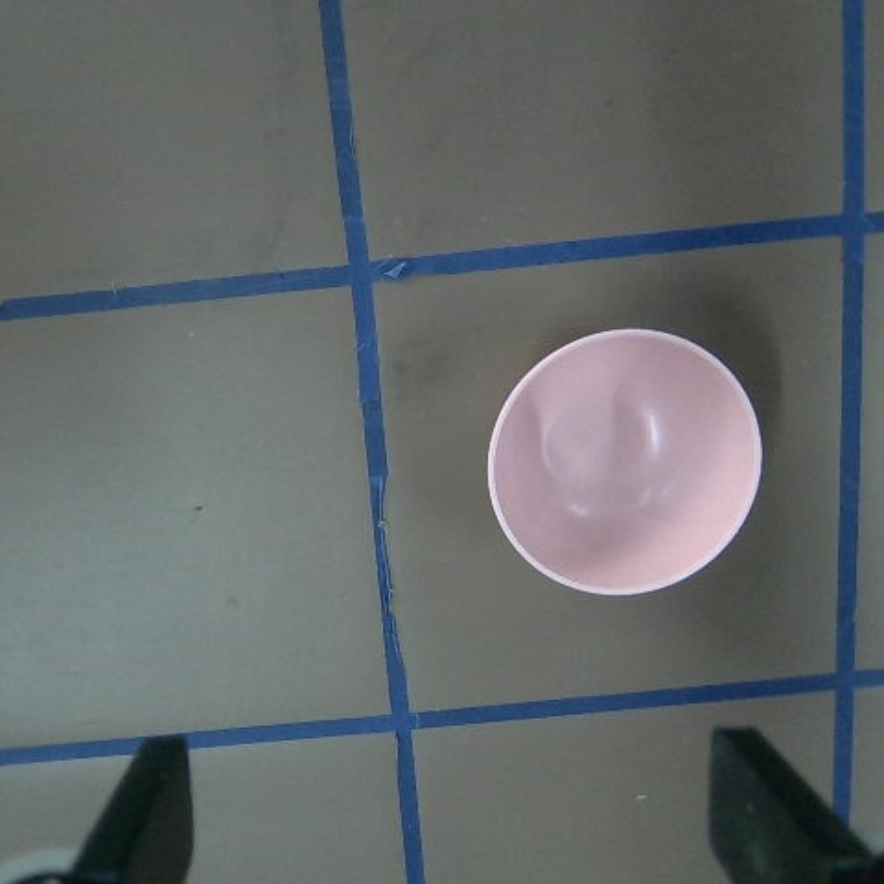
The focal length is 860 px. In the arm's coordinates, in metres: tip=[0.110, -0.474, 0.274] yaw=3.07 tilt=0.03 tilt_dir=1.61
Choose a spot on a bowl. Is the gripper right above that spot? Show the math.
Bowl: at (625, 450)
Where the gripper would land: (408, 488)
Gap right in the picture ≈ 0.106 m
Gap up in the picture ≈ 0.018 m
Picture right, in the arm's axes = (cos(yaw), sin(yaw)) = (cos(3.07), sin(3.07)) = (-0.997, 0.072)
Picture up, in the arm's axes = (-sin(yaw), cos(yaw)) = (-0.072, -0.997)
Move = gap right · picture right + gap up · picture up = 0.106 · (-0.997, 0.072) + 0.018 · (-0.072, -0.997) = (-0.107, -0.010) m
New position = tip + move = (0.110, -0.474) + (-0.107, -0.010) = (0.003, -0.484) m
Distance to move = √((-0.107)² + (-0.010)²) = 0.107 m
Lined up (within 0.02 m)? 0.107 ≥ 0.02, so no
